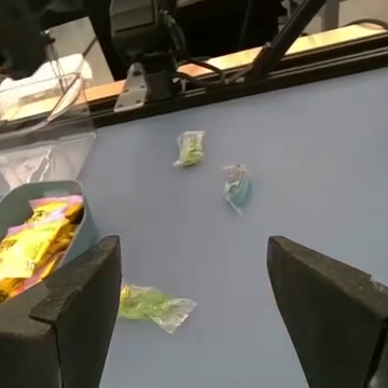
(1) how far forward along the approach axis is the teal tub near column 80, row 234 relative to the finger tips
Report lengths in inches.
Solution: approx. 8.3 in
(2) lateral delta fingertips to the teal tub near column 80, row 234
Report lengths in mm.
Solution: left: 93 mm
